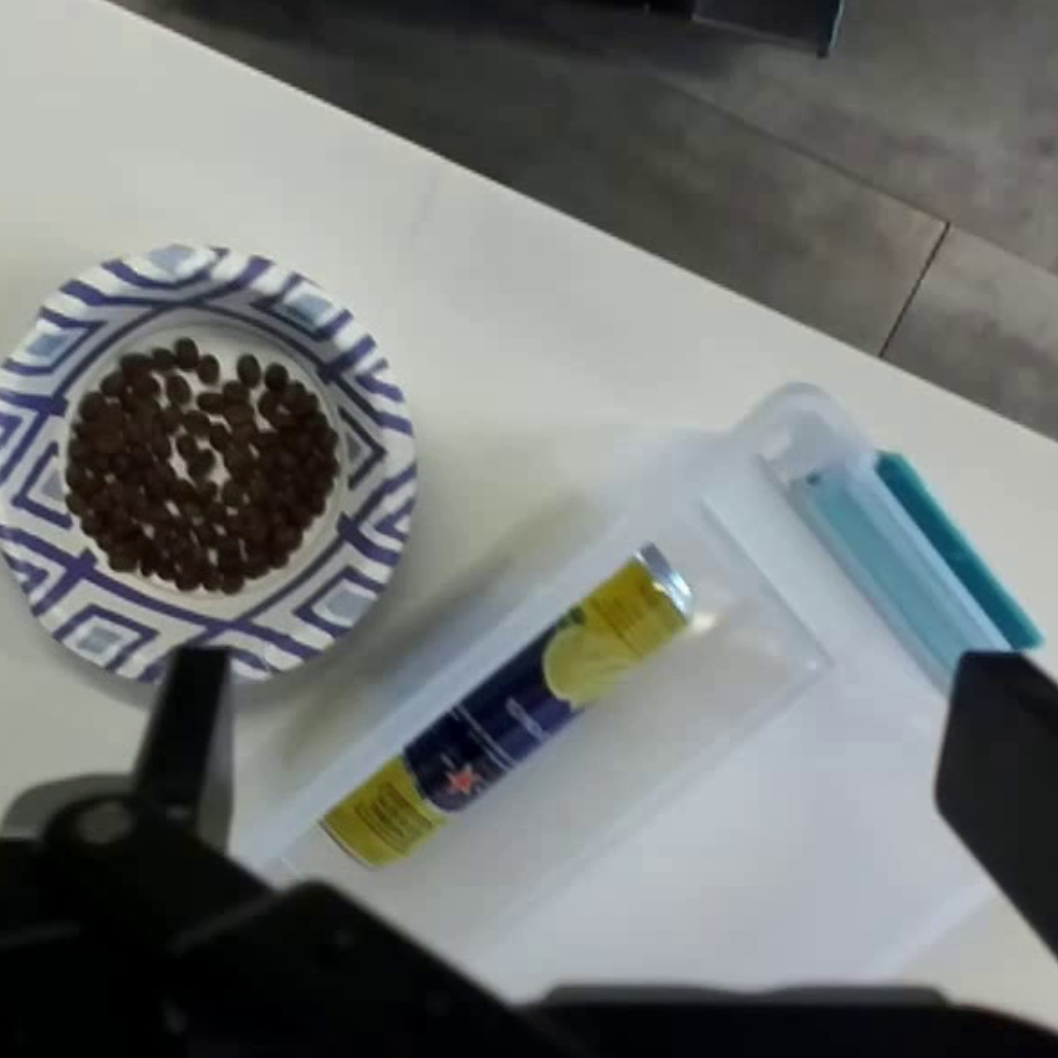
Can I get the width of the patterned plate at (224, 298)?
About 14.4 cm.
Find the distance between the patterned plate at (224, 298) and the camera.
About 44.7 cm.
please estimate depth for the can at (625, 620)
About 43.5 cm.
